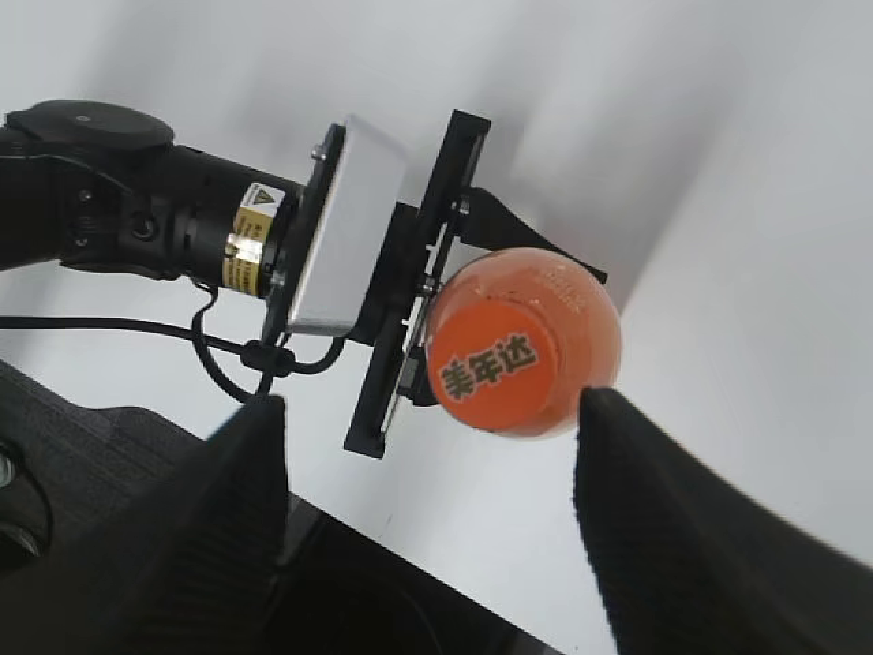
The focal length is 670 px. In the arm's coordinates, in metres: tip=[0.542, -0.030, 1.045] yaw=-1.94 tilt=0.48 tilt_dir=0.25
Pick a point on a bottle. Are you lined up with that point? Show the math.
Bottle: pixel (523, 333)
Where the gripper would land: (473, 406)
Error right in the picture ≈ 0.012 m
Error up in the picture ≈ 0.016 m
Picture right, in the arm's axes = (cos(yaw), sin(yaw)) = (cos(-1.94), sin(-1.94)) = (-0.361, -0.933)
Picture up, in the arm's axes = (-sin(yaw), cos(yaw)) = (0.933, -0.361)
Move = error right × picture right + error up × picture up = 0.012 × (-0.361, -0.933) + 0.016 × (0.933, -0.361) = (0.011, -0.017) m
Goal = tip + move = (0.542, -0.030) + (0.011, -0.017) = (0.553, -0.047) m
Distance to move = √(0.011² + (-0.017)²) = 0.02025 m
Lined up (within 0.02 m)? 0.02025 ≥ 0.02, so no
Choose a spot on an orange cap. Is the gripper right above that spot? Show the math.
Orange cap: pixel (493, 355)
Where the gripper would land: (473, 406)
Error right in the picture ≈ 0.004 m
Error up in the picture ≈ 0.011 m
Picture right, in the arm's axes = (cos(yaw), sin(yaw)) = (cos(-1.94), sin(-1.94)) = (-0.361, -0.933)
Picture up, in the arm's axes = (-sin(yaw), cos(yaw)) = (0.933, -0.361)
Move = error right × picture right + error up × picture up = 0.004 × (-0.361, -0.933) + 0.011 × (0.933, -0.361) = (0.009, -0.008) m
Goal = tip + move = (0.542, -0.030) + (0.009, -0.008) = (0.551, -0.038) m
Distance to move = √(0.009² + (-0.008)²) = 0.012 m
Lined up (within 0.02 m)? 0.012 < 0.02, so yes
